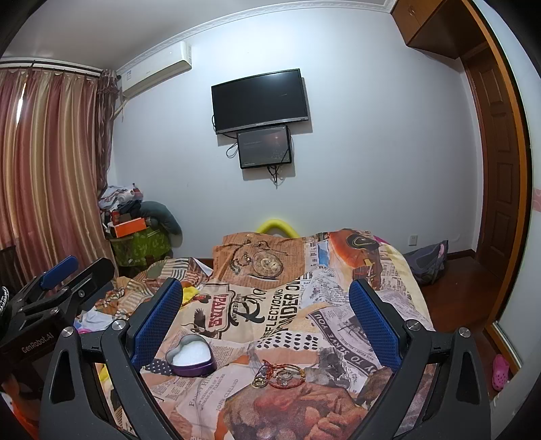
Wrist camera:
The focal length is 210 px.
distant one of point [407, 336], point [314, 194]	point [314, 194]
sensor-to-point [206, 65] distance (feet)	4.7
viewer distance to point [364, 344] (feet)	1.1
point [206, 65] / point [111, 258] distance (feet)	6.4
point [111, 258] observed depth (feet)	5.1
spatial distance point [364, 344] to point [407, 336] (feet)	1.1
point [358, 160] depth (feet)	4.7
